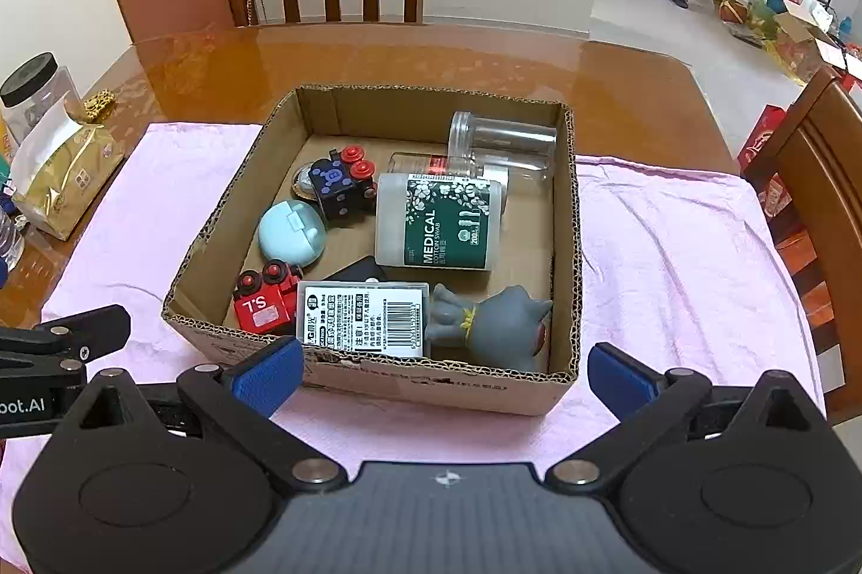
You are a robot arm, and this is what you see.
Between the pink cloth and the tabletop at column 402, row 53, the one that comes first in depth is the pink cloth.
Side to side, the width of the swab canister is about 82 mm.
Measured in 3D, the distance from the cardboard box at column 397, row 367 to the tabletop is 447 mm.
